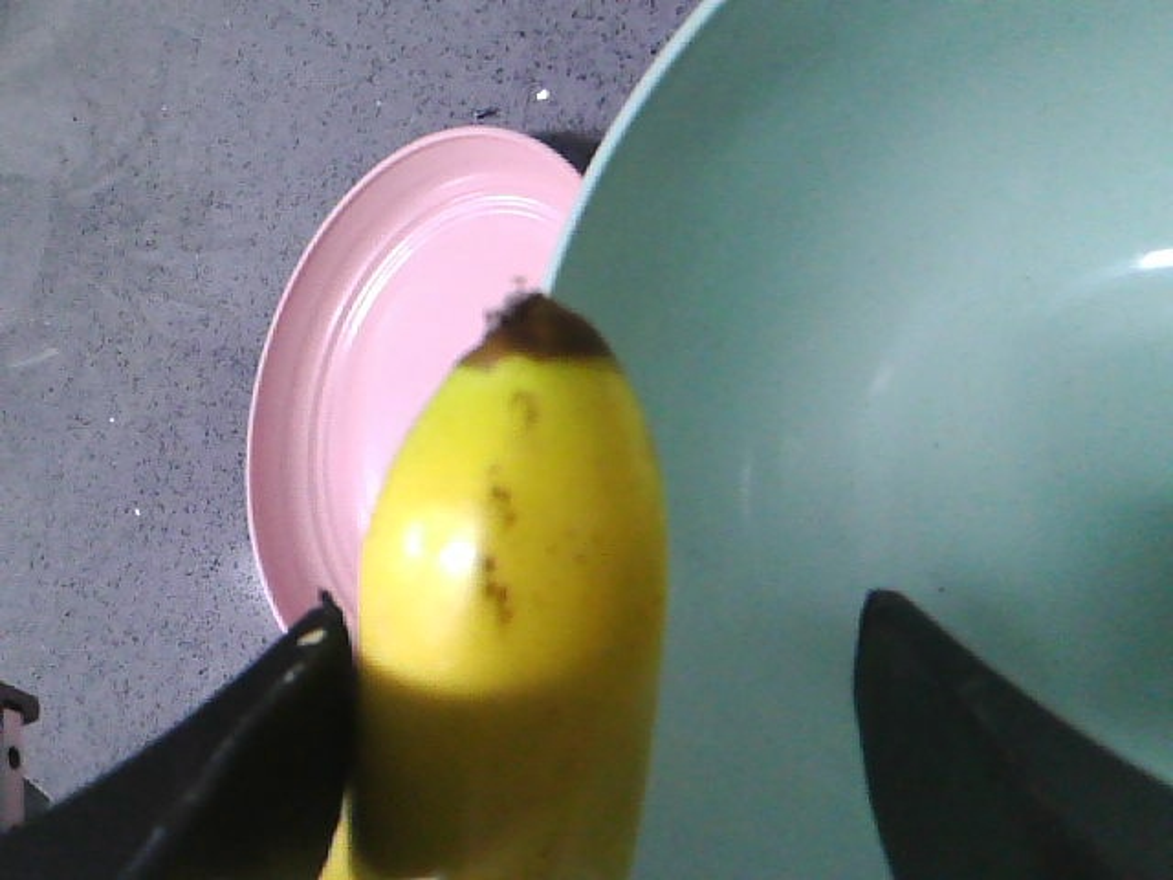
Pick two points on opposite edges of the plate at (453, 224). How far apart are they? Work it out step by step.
Physical size: about 19.0 cm
Opposite edges: (258, 564), (499, 129)
Size in pixels = sqrt((499 - 258)^2 + (564 - 129)^2) = 497 px
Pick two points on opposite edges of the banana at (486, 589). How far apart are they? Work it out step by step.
Physical size: about 3.4 cm
Opposite edges: (362, 577), (664, 607)
Size in pixels = sqrt((664 - 362)^2 + (607 - 577)^2) = 303 px
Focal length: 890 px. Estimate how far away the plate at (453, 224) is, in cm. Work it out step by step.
Distance = focal length * physical size / size in pixels = 890 * 19.0 / 497 = 34.0 cm
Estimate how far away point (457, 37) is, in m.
0.379
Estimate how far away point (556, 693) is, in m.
0.092
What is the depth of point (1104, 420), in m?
0.189
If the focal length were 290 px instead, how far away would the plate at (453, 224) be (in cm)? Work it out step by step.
Distance = focal length * physical size / size in pixels = 290 * 19.0 / 497 = 11.1 cm
